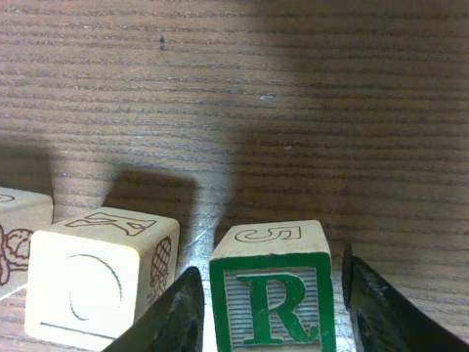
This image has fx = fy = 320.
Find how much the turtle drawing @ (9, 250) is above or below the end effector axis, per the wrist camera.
up: 0.4 inches
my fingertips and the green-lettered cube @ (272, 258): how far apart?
0.9 inches
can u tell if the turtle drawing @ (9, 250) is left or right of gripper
left
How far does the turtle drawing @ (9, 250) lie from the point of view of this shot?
3.7 inches
